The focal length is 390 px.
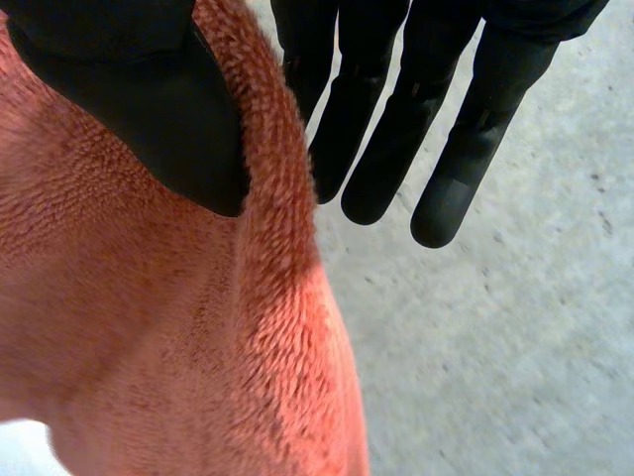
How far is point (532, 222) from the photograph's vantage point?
2.034 ft

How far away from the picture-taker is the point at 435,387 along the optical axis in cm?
60.9

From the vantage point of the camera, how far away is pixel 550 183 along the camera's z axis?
0.623m

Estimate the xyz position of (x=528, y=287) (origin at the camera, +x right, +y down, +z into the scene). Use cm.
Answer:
(34.0, 8.3, 61.4)

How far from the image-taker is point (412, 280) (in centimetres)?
62.0

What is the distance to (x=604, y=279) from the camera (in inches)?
24.10

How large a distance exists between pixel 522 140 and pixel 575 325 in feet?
1.003

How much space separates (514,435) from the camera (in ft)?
1.969

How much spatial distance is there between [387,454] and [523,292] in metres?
0.332

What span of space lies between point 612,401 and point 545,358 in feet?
0.390

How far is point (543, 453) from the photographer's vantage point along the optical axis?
59.7cm

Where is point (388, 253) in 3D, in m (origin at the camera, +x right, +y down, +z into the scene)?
(0.120, 0.030, 0.624)

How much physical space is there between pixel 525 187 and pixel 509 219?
0.190ft

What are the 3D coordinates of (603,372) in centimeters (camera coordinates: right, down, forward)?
(45.3, 21.5, 60.3)

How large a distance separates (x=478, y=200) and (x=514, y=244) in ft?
0.292

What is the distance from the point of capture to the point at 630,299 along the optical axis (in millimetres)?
609

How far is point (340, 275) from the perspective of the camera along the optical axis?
2.048 feet

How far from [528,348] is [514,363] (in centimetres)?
3.2
